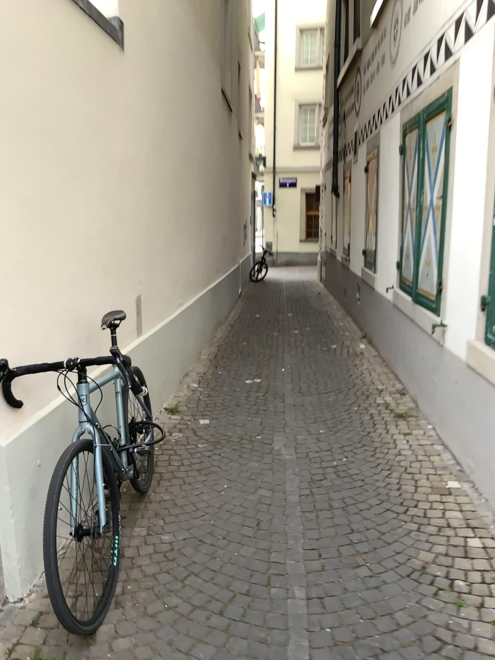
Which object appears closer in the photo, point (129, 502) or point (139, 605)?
point (139, 605)

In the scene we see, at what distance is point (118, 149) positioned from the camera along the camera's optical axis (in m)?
3.35

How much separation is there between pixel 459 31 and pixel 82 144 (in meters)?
2.38

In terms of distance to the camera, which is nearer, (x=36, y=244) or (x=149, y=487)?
(x=36, y=244)

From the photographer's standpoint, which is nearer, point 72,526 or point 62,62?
point 72,526

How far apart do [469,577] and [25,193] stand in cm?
243

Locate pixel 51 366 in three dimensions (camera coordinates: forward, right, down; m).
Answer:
(2.15, -0.77, 0.15)

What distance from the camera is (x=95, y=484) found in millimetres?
2123

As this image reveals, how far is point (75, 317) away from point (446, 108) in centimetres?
283

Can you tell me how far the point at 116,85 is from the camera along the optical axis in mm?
3287

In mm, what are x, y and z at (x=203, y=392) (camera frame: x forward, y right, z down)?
(4941, -403, 574)

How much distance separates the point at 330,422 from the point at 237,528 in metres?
1.64

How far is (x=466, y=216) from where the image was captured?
333 cm

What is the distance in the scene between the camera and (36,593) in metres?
2.16

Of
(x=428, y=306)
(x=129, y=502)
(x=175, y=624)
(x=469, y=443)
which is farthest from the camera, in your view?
(x=428, y=306)

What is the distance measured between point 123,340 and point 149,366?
1.91 feet

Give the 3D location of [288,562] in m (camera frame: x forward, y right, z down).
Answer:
(2.48, 0.18, 1.06)

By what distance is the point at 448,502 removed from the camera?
9.61 ft

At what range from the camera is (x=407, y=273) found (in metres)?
4.77

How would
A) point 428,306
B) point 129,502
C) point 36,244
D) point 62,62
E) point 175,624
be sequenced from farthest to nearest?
1. point 428,306
2. point 129,502
3. point 62,62
4. point 36,244
5. point 175,624

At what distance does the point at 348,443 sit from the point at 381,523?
106 centimetres

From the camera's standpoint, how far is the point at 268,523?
111 inches

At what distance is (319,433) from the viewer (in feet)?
13.2
